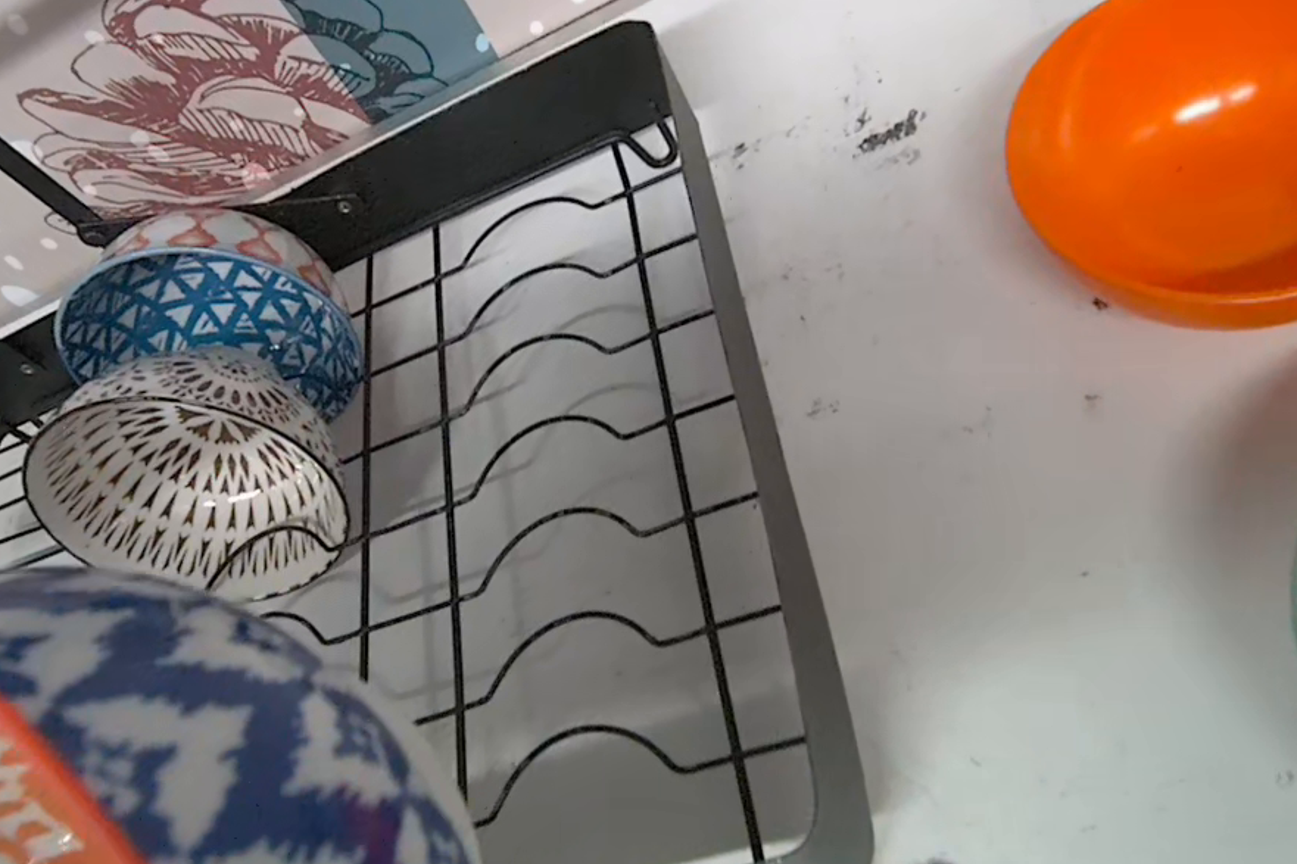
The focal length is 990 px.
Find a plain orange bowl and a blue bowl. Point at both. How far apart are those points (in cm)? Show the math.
Plain orange bowl: pixel (1257, 119), depth: about 29.6 cm
Blue bowl: pixel (187, 298), depth: about 37.0 cm
Difference across the image: about 35.3 cm
Depth difference = 37.0 - 29.6 = 7.4 cm
Total distance = sqrt(difference across the image^2 + depth difference^2) = sqrt(35.3^2 + 7.4^2) = 36.1 cm
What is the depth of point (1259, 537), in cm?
27.2
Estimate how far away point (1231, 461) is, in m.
0.284
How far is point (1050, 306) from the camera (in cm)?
33.0
